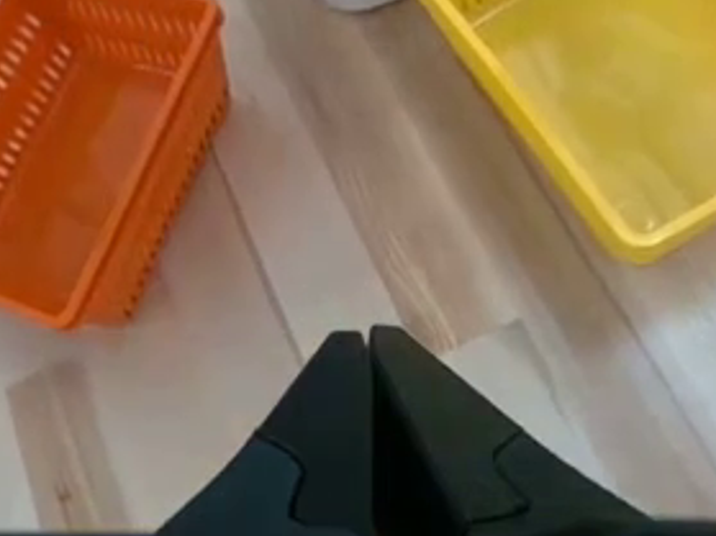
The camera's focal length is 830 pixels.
<question>Taking 20 centimeters as the threshold, is the spot at (214, 93) beyond it from the camera?</question>
<answer>yes</answer>
<question>Is the spot at (550, 498) more distant from the camera than 16 centimeters?</question>
<answer>no</answer>
<question>How far would I have to move to get from the spot at (150, 409) to the spot at (327, 291) in a straight line?</question>
<answer>about 9.4 centimeters</answer>
